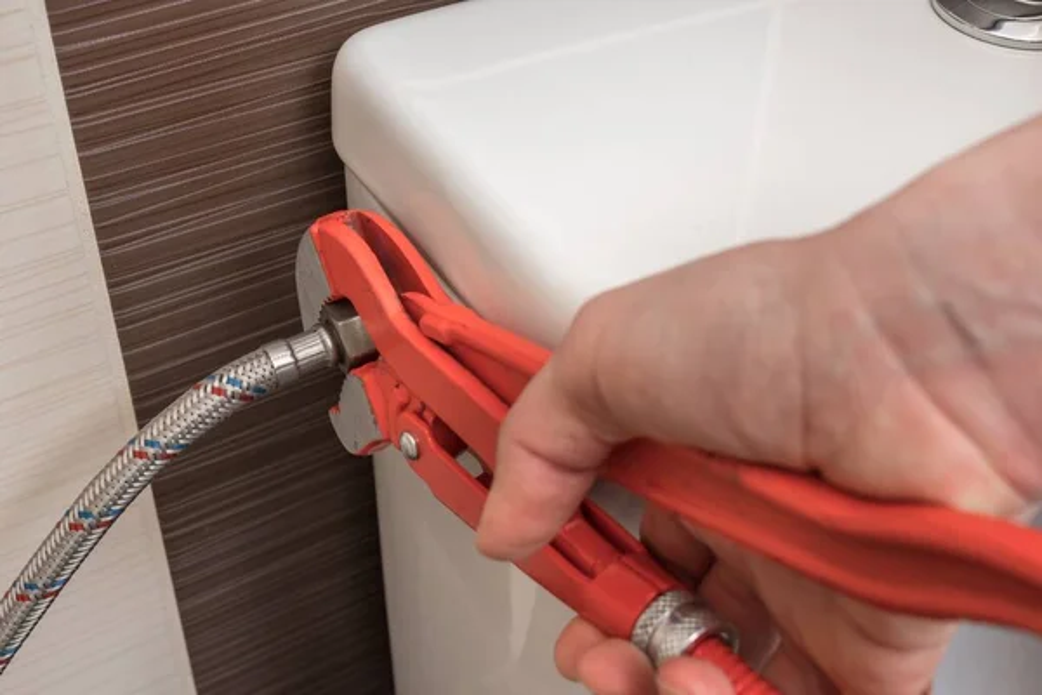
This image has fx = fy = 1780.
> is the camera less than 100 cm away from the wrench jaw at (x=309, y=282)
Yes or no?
yes
